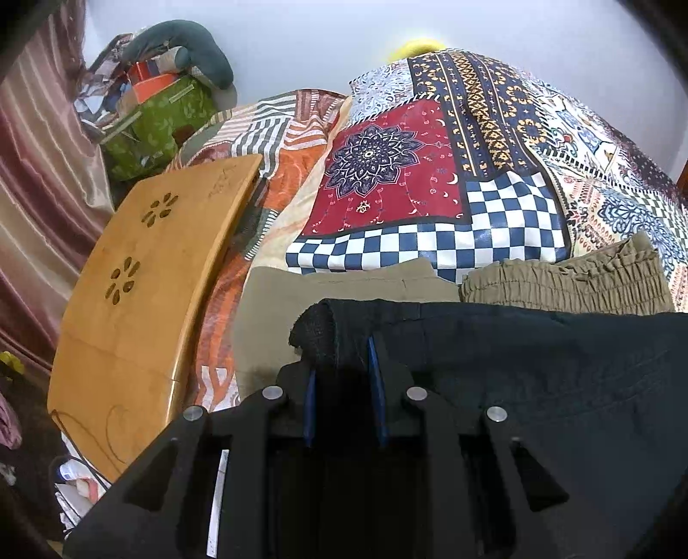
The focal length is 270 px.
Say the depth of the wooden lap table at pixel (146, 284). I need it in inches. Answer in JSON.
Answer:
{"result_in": 10.5}
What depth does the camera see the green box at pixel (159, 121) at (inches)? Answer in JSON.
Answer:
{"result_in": 27.9}
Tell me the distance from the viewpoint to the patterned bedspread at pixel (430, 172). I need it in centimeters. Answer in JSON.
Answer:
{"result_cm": 22.3}
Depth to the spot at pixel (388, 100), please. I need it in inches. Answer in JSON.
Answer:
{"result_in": 12.3}
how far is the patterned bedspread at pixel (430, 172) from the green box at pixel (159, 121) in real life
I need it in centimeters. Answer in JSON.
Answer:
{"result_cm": 107.7}
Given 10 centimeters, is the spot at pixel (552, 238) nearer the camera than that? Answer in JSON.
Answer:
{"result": false}
